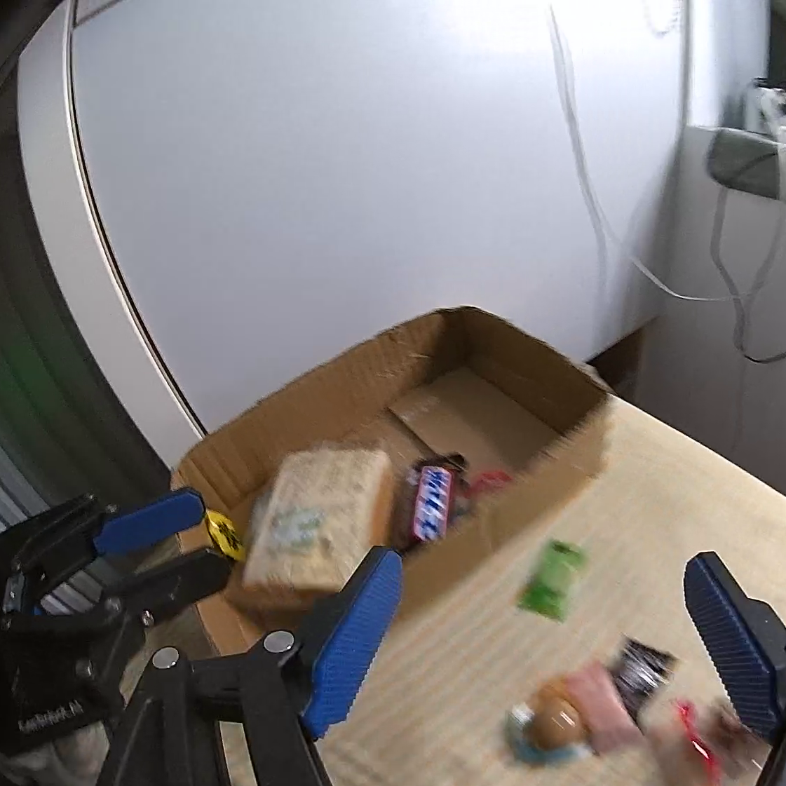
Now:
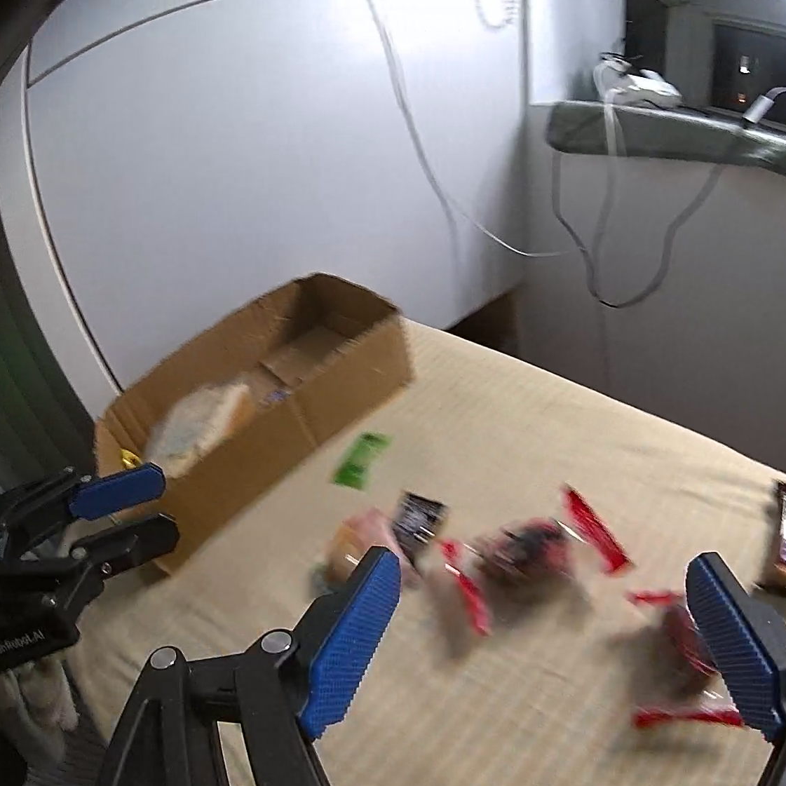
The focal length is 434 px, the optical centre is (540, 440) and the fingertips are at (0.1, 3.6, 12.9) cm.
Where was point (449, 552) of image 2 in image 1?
[685, 715]
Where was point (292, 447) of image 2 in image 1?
[467, 558]
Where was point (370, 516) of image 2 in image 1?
[590, 671]
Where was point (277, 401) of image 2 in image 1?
[452, 502]
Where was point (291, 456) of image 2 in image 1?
[462, 566]
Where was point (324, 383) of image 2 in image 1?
[525, 493]
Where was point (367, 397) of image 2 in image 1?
[555, 494]
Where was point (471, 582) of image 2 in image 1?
[707, 748]
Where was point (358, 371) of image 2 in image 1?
[560, 472]
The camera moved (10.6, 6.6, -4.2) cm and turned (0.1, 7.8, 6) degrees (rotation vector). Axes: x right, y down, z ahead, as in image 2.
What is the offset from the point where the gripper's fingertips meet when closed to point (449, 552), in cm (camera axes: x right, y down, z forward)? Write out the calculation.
In image 1: (685, 715)
Lens distortion: too large to triangulate
Depth by eye ~ 21.6 cm
Right of the camera ~ -4.7 cm
Down from the camera ~ 5.8 cm
Offset = (right, down, depth) - fingertips = (-4.7, 5.8, 21.6) - (0.1, 3.6, 12.9) = (-4.8, 2.2, 8.7) cm
Between the fingers? no
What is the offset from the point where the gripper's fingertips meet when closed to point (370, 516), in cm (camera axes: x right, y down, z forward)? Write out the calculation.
In image 1: (590, 671)
Lens distortion: too large to triangulate
Depth by eye ~ 22.9 cm
Right of the camera ~ -9.6 cm
Down from the camera ~ 4.3 cm
Offset = (right, down, depth) - fingertips = (-9.6, 4.3, 22.9) - (0.1, 3.6, 12.9) = (-9.7, 0.7, 10.0) cm
Between the fingers? no
